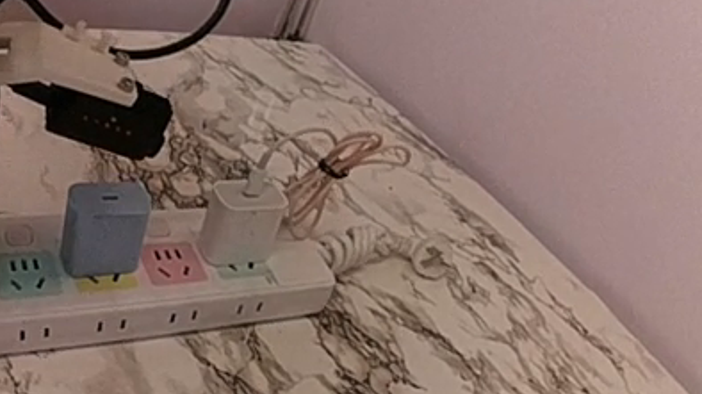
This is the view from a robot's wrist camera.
What's the minimum gripper opening that fits around the plug near column 246, row 213? Tell me briefly.
Looks like 43mm.
The plug near column 246, row 213 — depth? Tell me briefly.
Maybe 343mm.
